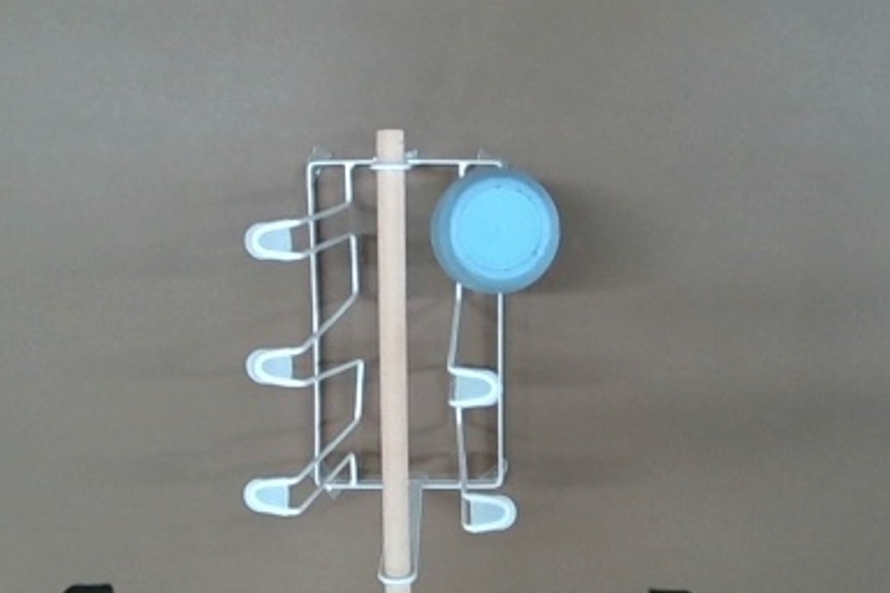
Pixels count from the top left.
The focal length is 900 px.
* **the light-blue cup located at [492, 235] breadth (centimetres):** 6.7
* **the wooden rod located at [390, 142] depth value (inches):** 17.4
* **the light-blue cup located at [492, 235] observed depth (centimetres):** 46.2
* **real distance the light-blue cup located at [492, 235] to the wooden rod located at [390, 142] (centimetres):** 7.0
